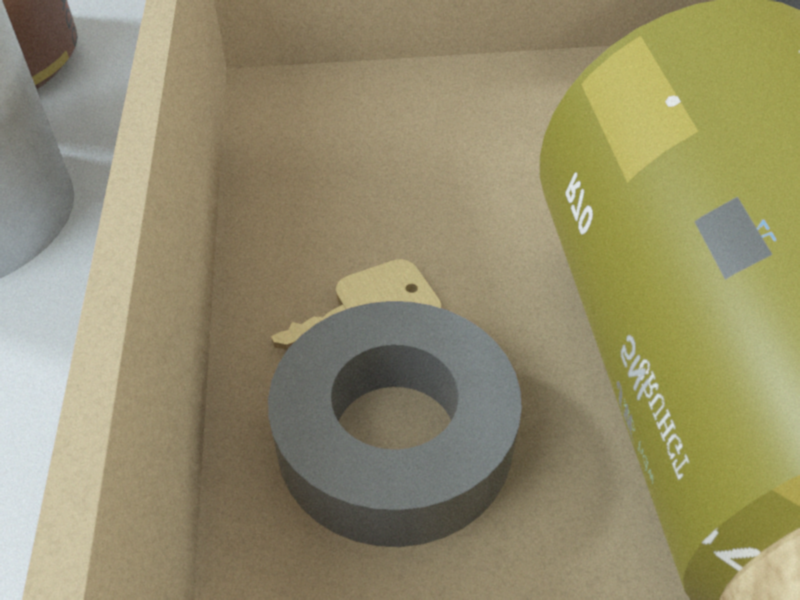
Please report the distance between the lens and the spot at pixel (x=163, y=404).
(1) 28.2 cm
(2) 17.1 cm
2
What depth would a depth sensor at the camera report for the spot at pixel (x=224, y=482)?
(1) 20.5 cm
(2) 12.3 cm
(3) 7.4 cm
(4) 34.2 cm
1
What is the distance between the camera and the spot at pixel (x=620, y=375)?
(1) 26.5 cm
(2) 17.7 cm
2
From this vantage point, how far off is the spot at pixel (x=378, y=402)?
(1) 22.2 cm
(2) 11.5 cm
1
